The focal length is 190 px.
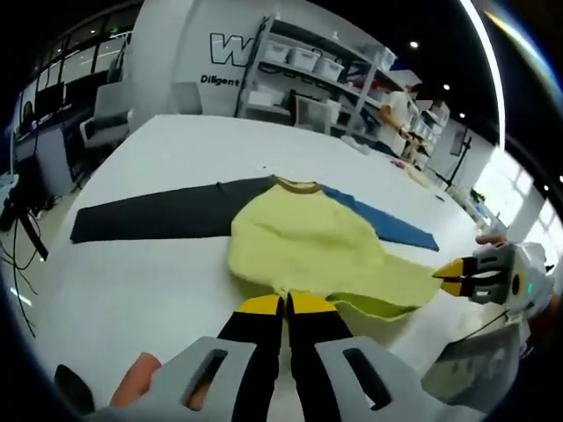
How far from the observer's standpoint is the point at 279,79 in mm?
2098

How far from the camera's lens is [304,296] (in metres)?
0.098

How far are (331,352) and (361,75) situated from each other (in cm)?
322.1

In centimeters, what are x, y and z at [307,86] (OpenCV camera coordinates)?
(31.1, -182.1, 228.6)

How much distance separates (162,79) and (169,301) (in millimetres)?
2326

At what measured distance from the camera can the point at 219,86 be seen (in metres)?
1.905

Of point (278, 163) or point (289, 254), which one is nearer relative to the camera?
point (289, 254)

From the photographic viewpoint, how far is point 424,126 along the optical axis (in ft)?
9.245

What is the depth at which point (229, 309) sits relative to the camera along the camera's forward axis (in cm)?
19.0

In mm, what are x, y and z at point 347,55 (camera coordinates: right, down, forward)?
(858, -2191, 1849)

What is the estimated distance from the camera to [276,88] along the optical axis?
217.4 centimetres

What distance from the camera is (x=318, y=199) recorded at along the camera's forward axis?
43.0 cm

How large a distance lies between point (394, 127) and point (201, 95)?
225.1cm

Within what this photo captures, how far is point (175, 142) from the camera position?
483 mm

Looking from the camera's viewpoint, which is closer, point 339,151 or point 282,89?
point 339,151

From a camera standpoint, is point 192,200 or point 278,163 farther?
point 278,163

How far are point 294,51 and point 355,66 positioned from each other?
1.380m

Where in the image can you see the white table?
(132, 291)
